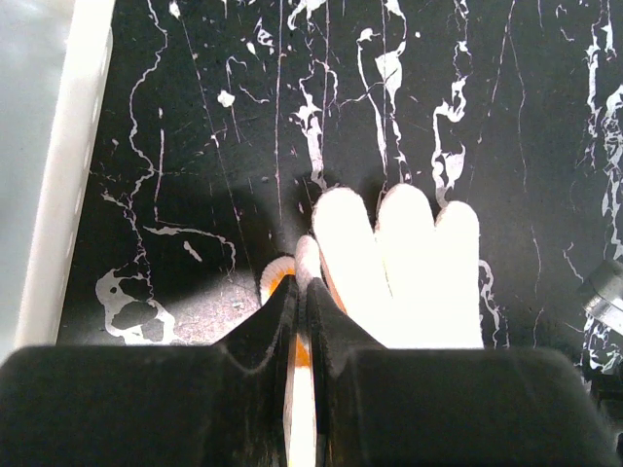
The camera is separated from the spot at pixel (541, 182) by 9 inches.
Ranking the spot at pixel (608, 213) and the spot at pixel (486, 186) by depth, the farther comes out as the spot at pixel (608, 213).
The straight-line distance between the spot at pixel (16, 94) and the spot at pixel (608, 213) is 13 inches.
Comparing the spot at pixel (585, 184) with the spot at pixel (230, 132), the object at greater depth is the spot at pixel (585, 184).
The spot at pixel (243, 57) has a depth from the camera of 6 inches.
Measured from the camera, the spot at pixel (16, 94) is 5 inches away.
The estimated distance from the spot at pixel (541, 182) to the spot at pixel (230, 132) is 8 inches.
